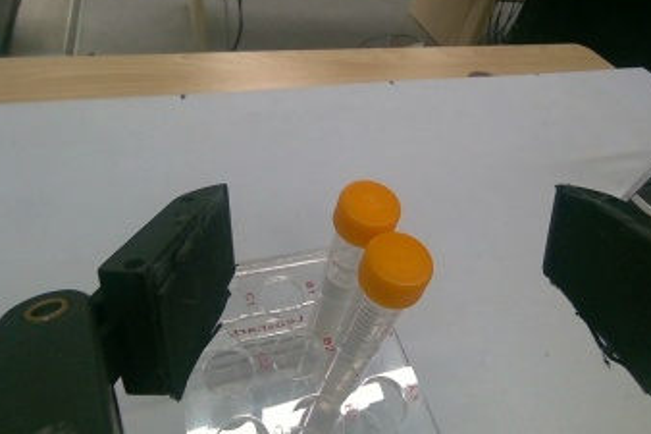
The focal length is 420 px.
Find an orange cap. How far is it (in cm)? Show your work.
Location: (395, 267)
Endpoints: (378, 304), (411, 237)
Size in pixels = √((411 - 378)² + (304 - 237)²) = 75 px
True size ≈ 2.2 cm
Depth = focal length × true size / size in pixels = 420 × 2.2 / 75 = 12.3 cm
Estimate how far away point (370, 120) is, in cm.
36.8
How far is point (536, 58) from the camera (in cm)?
57.0
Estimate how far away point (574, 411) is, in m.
0.224
